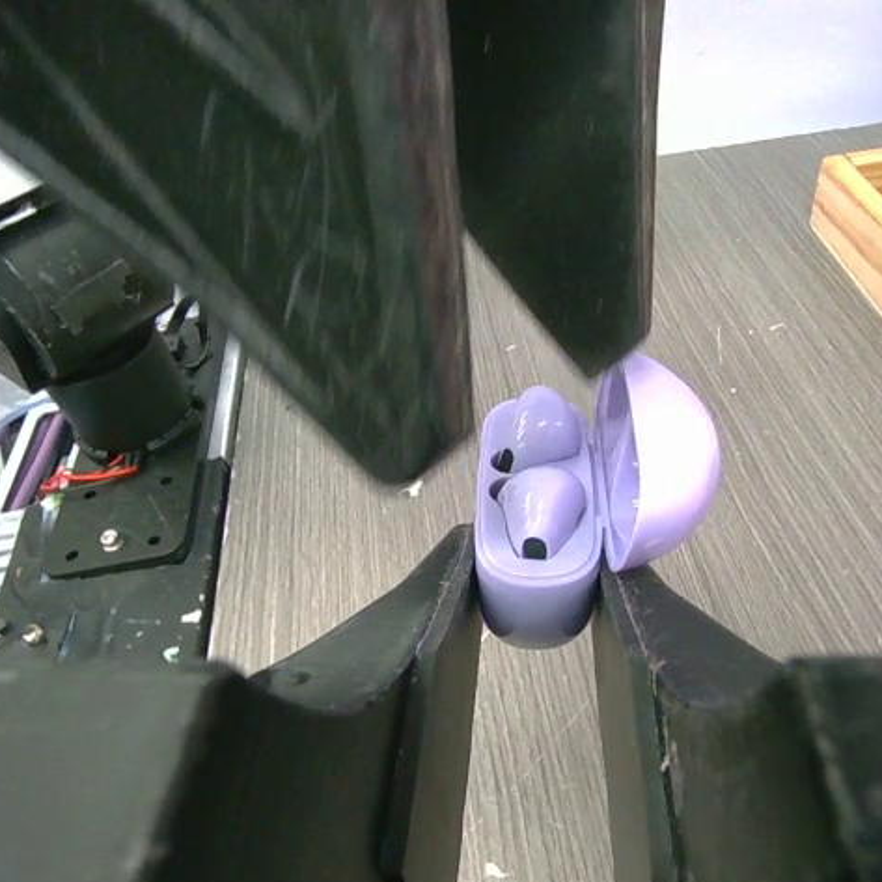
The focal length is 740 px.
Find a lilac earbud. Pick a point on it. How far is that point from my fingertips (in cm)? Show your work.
Where the fingertips would meet: at (536, 543), depth ≈ 14.9 cm
Lilac earbud: at (547, 433), depth ≈ 12.8 cm
Ahead = object depth − fingertip depth = 12.8 − 14.9 = -2.1 cm
Right of the fingertips ≈ 0.2 cm
Down from the fingertips ≈ -2.2 cm
Distance = √(ahead² + right² + down²) = √((-2.1)² + 0.2² + (-2.2)²) = 3.0 cm
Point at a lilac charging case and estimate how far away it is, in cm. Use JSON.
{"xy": [646, 465], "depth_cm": 10.8}
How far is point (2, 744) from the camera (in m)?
0.032
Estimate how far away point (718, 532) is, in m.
0.356
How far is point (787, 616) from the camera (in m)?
0.323
